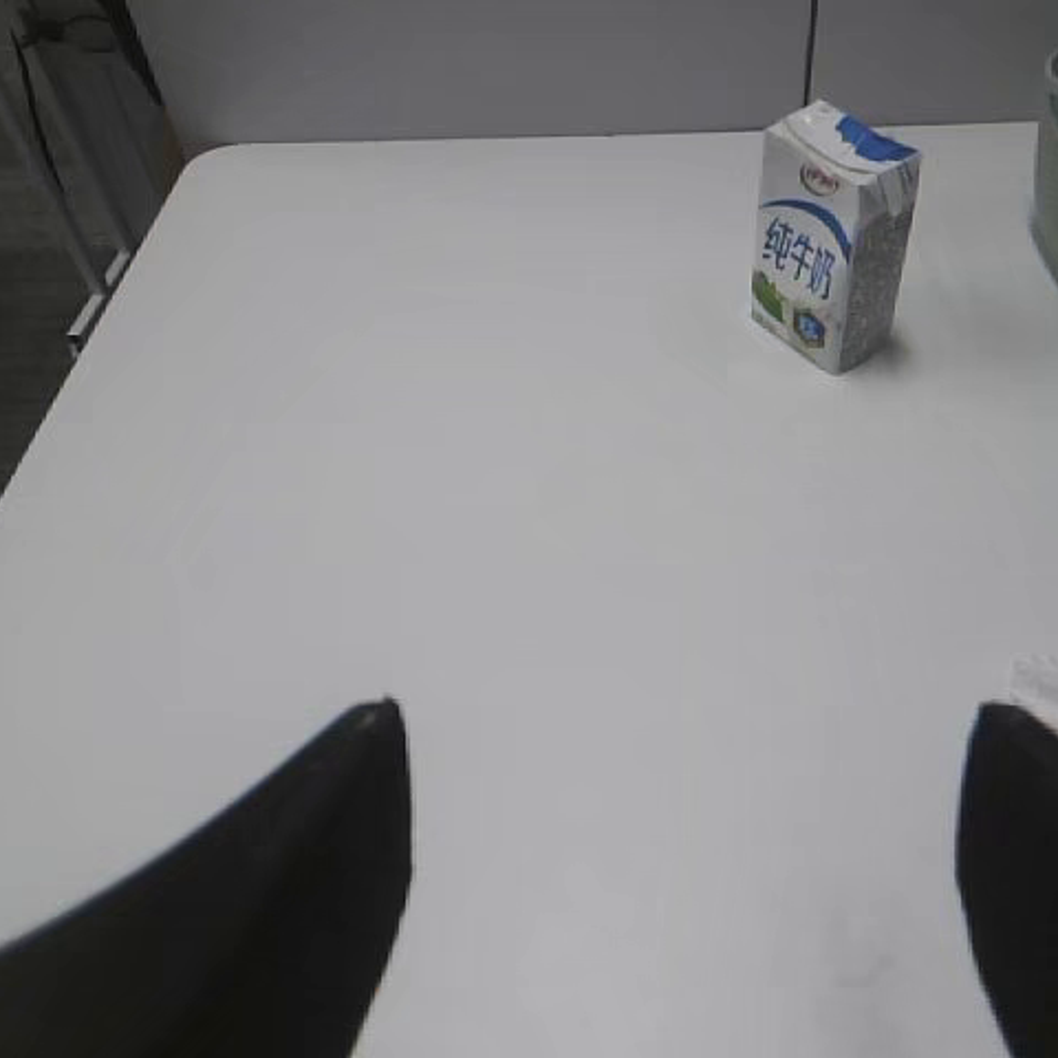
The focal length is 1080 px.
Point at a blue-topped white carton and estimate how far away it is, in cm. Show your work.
Location: (840, 181)
Opposite edges: (820, 365), (846, 116)
Apparent span = sqrt((846 - 820)**2 + (365 - 116)**2) = 250 px
True span ~ 11.3 cm
Distance from the camera = focal length * true span / apparent span = 1080 * 11.3 / 250 = 48.8 cm
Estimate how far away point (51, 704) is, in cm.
40.2
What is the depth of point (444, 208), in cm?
62.5
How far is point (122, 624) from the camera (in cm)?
42.7
